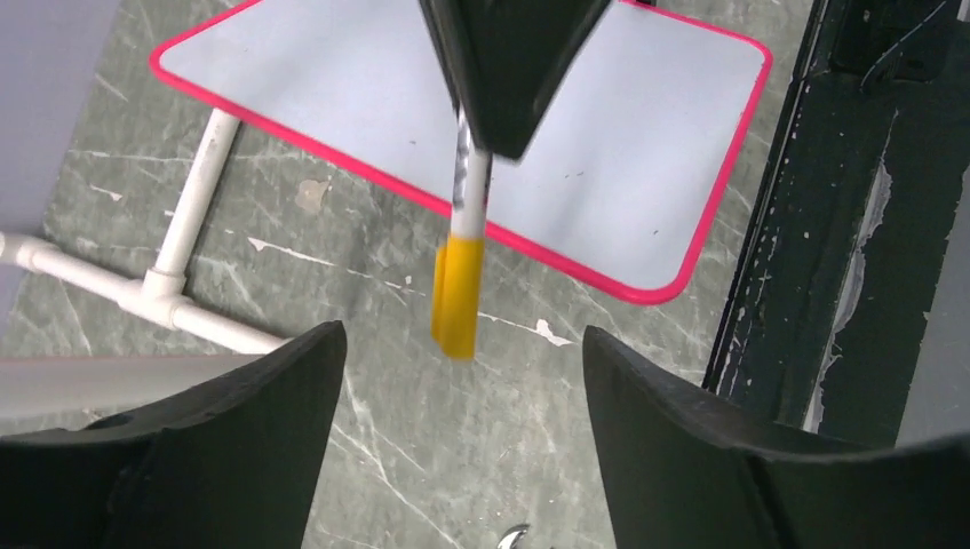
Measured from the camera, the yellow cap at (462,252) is 0.14 m away.
